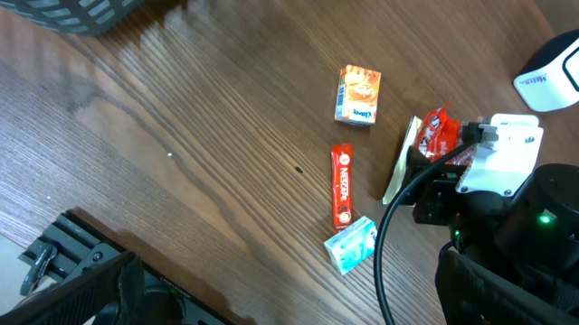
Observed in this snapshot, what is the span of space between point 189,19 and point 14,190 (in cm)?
27.3

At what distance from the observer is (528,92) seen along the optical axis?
50.7 centimetres

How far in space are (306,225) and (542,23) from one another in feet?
1.868

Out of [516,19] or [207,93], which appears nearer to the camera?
[207,93]

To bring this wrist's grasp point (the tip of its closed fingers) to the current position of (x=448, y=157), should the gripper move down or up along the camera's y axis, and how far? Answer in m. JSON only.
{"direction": "up", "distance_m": 0.039}

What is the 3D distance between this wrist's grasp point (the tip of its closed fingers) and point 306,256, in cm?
33.7

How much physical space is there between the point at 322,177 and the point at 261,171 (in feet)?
0.292

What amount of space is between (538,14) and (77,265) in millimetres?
810

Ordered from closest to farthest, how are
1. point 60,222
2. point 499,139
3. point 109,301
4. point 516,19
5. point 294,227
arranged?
point 109,301 → point 499,139 → point 60,222 → point 294,227 → point 516,19

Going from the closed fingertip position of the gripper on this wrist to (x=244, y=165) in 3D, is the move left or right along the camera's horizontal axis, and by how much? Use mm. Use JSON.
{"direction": "left", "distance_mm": 58}

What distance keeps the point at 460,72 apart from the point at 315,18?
10.43 inches

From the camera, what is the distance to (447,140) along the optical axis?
0.395 meters

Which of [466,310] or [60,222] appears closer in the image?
[466,310]

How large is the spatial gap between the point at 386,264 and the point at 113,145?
0.415 meters

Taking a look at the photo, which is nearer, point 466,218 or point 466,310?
point 466,310

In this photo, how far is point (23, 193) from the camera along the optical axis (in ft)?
1.039

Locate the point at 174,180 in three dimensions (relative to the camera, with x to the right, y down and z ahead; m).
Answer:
(-0.143, 0.021, 0.361)

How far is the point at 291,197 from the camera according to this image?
15.96 inches

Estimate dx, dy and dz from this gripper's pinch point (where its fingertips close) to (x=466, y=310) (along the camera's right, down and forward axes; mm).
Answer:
(50, 8, -14)

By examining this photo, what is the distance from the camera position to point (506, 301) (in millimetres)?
65

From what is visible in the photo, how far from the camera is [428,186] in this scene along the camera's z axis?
29.7 centimetres

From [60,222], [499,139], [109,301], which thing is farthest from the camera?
[60,222]

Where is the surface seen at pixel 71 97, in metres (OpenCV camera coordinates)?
(-0.245, -0.074, 0.325)

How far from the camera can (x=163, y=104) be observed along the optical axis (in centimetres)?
35.3

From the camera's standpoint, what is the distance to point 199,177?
0.369 m

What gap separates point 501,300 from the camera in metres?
0.066

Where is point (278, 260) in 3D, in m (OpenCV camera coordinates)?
(-0.016, 0.134, 0.404)
